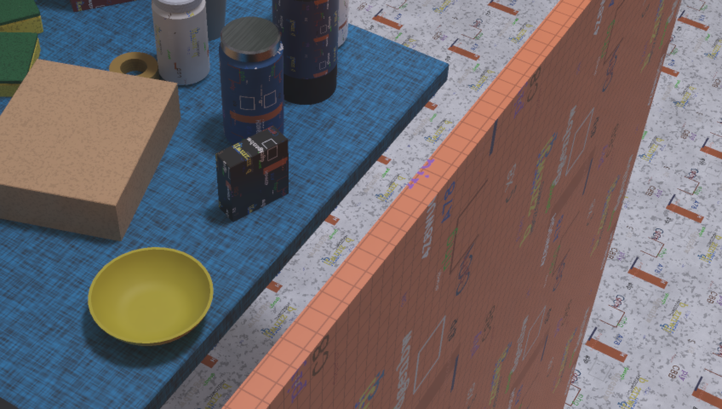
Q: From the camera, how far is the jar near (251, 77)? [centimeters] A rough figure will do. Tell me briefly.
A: The depth of the jar near (251, 77) is 125cm.
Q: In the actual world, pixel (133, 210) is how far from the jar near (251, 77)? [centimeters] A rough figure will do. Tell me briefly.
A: The distance from pixel (133, 210) to the jar near (251, 77) is 19cm.
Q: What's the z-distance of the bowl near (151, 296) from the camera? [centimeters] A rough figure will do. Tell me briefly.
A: The bowl near (151, 296) is at a depth of 117cm.
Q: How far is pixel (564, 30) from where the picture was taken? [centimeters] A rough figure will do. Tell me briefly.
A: The camera's distance to pixel (564, 30) comes out to 86cm.
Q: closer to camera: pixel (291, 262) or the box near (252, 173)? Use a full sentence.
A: Weighing pixel (291, 262) against the box near (252, 173) for camera distance, the nearer is the box near (252, 173).
